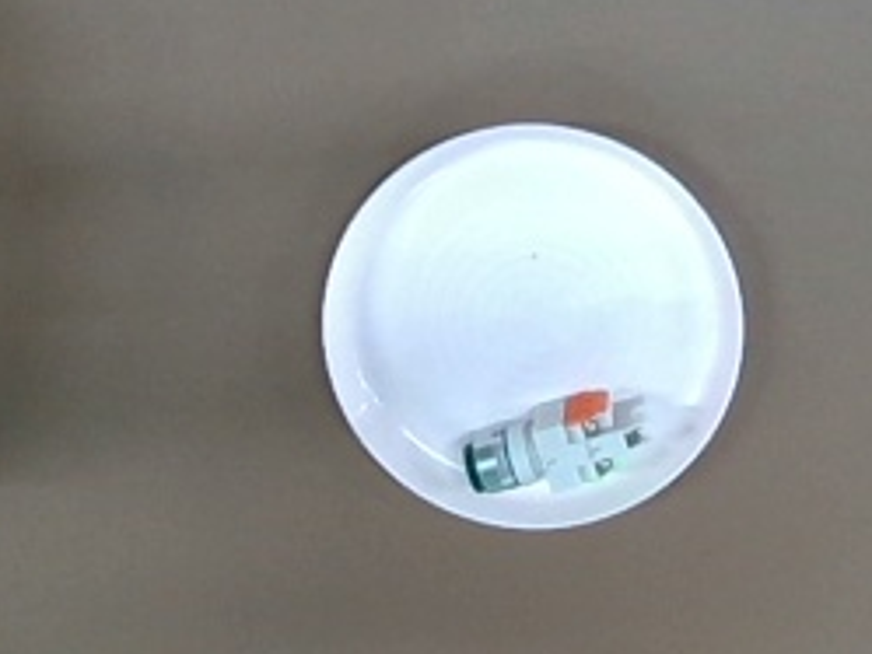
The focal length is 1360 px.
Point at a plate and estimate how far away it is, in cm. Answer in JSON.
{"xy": [530, 267], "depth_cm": 60.4}
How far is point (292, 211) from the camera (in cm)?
60.4
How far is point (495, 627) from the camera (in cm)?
64.3
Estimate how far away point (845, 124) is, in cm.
59.5
